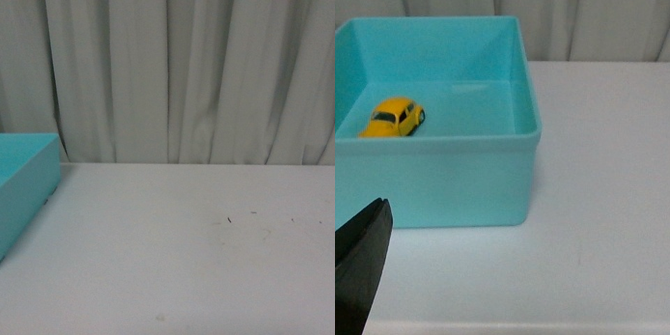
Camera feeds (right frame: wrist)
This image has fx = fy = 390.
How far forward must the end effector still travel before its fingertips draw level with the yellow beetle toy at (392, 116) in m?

Approx. 0.307 m.

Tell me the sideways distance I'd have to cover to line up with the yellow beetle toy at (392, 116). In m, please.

0.138 m to the left, approximately.

